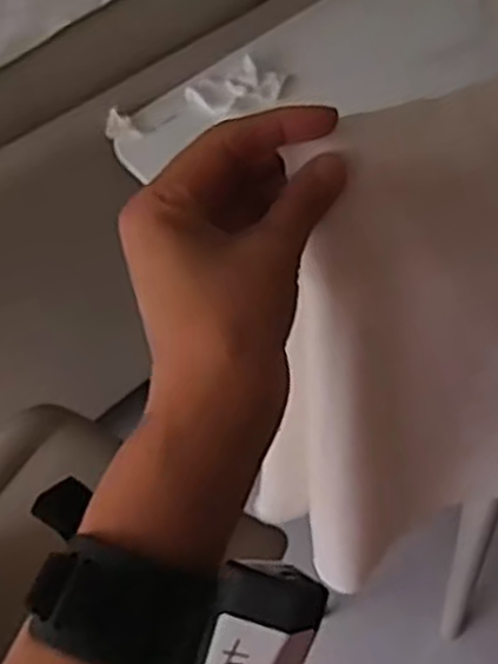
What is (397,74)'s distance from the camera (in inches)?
52.81

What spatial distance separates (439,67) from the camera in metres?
1.34

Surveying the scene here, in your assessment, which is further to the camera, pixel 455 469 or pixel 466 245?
pixel 455 469

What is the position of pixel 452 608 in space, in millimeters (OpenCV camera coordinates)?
(386, 521, 1477)

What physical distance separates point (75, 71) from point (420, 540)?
1.04m

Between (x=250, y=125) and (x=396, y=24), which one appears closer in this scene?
(x=250, y=125)

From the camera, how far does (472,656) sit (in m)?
1.51

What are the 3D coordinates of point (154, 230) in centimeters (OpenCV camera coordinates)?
(-3.4, -3.9, 32.7)

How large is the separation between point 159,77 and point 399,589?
3.401 ft

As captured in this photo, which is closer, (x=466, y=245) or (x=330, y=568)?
(x=466, y=245)

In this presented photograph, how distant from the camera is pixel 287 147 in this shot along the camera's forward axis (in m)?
0.36

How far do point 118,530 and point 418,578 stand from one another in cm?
137.1

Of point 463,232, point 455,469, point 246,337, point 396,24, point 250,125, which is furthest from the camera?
point 396,24

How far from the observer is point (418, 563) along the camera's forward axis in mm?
1541

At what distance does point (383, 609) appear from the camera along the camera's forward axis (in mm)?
1512

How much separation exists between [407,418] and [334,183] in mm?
277

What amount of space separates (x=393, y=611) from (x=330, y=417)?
112.7 centimetres

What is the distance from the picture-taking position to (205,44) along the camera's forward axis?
4.806 ft

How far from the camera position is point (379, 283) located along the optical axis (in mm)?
427

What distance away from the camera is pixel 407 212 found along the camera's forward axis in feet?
1.30

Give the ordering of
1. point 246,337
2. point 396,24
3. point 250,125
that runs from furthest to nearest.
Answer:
point 396,24, point 250,125, point 246,337

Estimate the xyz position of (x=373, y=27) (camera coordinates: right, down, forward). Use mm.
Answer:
(221, -524, 1400)

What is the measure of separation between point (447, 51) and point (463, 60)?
1.51 inches
